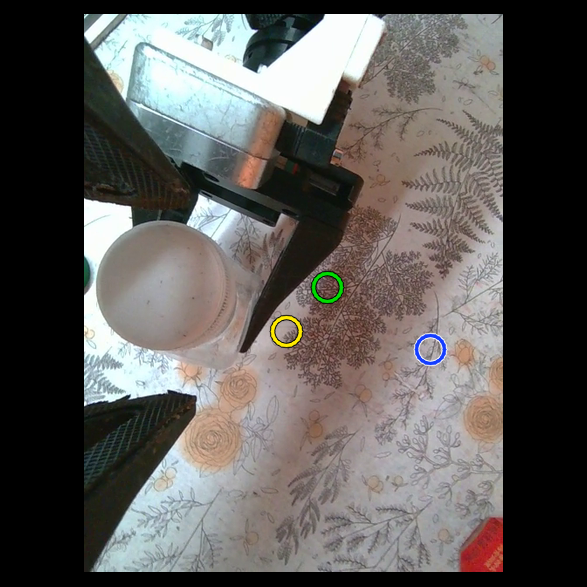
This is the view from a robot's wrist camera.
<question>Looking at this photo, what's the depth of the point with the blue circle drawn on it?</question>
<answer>27.9 centimetres</answer>
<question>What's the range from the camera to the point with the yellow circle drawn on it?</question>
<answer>26.7 centimetres</answer>
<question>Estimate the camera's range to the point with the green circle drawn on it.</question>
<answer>27.5 centimetres</answer>
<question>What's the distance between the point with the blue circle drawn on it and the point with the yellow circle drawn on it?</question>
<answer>12.1 centimetres</answer>
